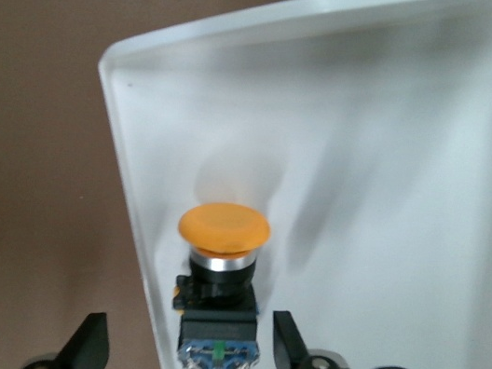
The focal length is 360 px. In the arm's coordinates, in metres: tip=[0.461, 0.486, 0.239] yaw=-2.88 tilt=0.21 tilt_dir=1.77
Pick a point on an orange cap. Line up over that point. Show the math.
Orange cap: at (224, 228)
Going straight down, the gripper lands at: (189, 324)
Error right in the image ≈ 0.015 m
Error up in the image ≈ 0.046 m
Image right, in the arm's axes = (cos(yaw), sin(yaw)) = (cos(-2.88), sin(-2.88)) = (-0.966, -0.259)
Image up, in the arm's axes = (-sin(yaw), cos(yaw)) = (0.259, -0.966)
Move = error right · image right + error up · image up = 0.015 · (-0.966, -0.259) + 0.046 · (0.259, -0.966) = (-0.003, -0.048) m
New position = tip + move = (0.461, 0.486) + (-0.003, -0.048) = (0.458, 0.438) m
Length of the move = √((-0.003)² + (-0.048)²) = 0.048 m
Already lined up (within 0.02 m)? 0.048 ≥ 0.02, so no
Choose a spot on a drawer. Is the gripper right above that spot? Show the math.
Drawer: at (378, 155)
Going straight down, the gripper lands at: (189, 324)
Error right in the image ≈ 0.090 m
Error up in the image ≈ 0.070 m
Image right, in the arm's axes = (cos(yaw), sin(yaw)) = (cos(-2.88), sin(-2.88)) = (-0.966, -0.259)
Image up, in the arm's axes = (-sin(yaw), cos(yaw)) = (0.259, -0.966)
Move = error right · image right + error up · image up = 0.090 · (-0.966, -0.259) + 0.070 · (0.259, -0.966) = (-0.069, -0.091) m
New position = tip + move = (0.461, 0.486) + (-0.069, -0.091) = (0.392, 0.395) m
Length of the move = √((-0.069)² + (-0.091)²) = 0.114 m
Lined up (within 0.02 m)? 0.114 ≥ 0.02, so no
